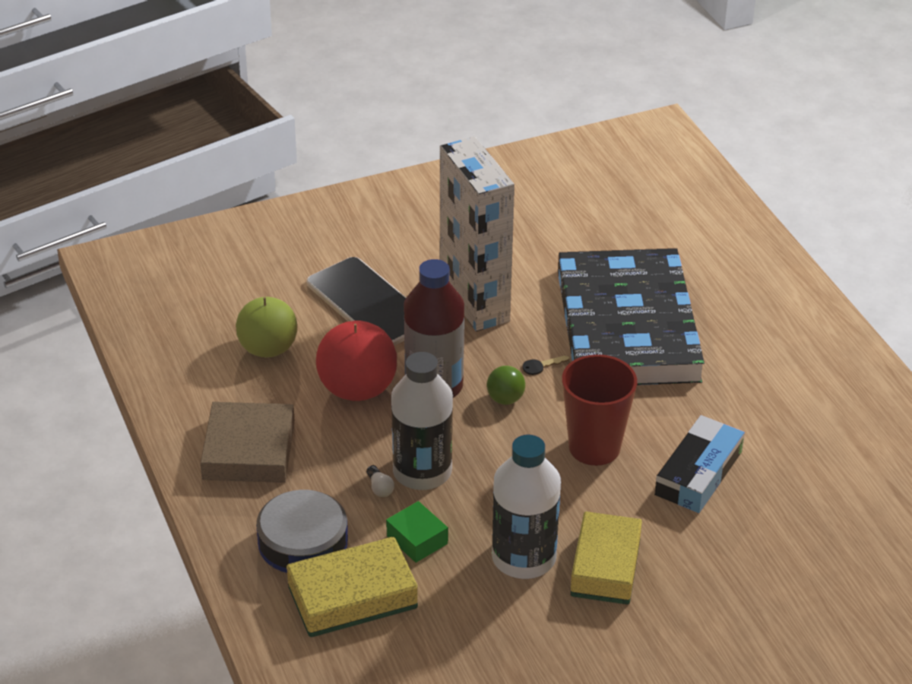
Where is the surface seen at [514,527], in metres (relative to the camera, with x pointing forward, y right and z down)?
(1.824, 0.053, 0.168)

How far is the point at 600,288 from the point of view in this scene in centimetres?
214.7

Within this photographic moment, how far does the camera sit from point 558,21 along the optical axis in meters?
3.79

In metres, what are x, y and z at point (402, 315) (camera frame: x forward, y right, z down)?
(2.139, -0.057, -0.028)

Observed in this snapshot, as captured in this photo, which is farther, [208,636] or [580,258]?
[208,636]

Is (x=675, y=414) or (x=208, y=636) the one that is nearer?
(x=675, y=414)

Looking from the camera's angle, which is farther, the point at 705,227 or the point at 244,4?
the point at 244,4

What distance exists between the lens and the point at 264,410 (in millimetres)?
2002

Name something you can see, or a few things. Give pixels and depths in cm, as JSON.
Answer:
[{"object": "cup", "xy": [597, 406], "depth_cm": 191.4}, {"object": "sponge", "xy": [606, 558], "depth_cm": 184.6}]

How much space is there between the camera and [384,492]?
193.3 cm

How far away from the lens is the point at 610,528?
1.88 metres

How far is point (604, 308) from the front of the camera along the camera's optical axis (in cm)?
212.2

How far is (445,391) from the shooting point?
1.90 m

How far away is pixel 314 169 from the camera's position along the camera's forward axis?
3.43m

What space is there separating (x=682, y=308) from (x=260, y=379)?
0.45 meters

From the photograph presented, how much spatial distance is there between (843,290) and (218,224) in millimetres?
1279

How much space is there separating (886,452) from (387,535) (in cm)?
50.8

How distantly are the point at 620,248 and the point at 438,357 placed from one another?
13.04 inches
